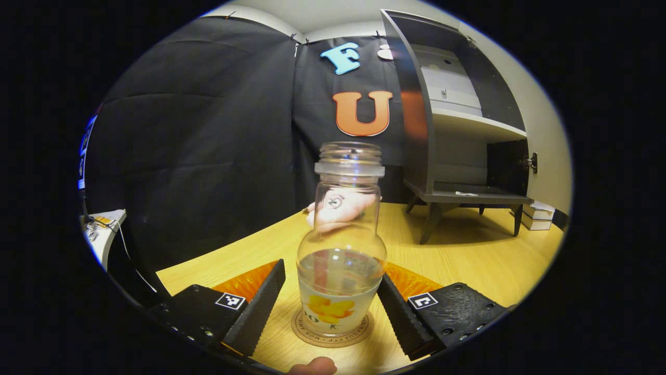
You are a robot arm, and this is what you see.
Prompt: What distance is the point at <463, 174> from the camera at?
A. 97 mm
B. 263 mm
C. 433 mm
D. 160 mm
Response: C. 433 mm

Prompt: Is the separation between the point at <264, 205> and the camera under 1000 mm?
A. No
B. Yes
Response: B. Yes

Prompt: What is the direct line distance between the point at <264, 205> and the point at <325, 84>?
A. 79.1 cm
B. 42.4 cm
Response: A. 79.1 cm

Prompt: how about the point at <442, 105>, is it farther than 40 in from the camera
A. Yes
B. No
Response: B. No

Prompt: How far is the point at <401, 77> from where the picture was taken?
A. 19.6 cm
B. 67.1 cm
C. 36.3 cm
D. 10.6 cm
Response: C. 36.3 cm

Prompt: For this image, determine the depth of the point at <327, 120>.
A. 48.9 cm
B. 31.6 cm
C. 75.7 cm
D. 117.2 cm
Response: C. 75.7 cm

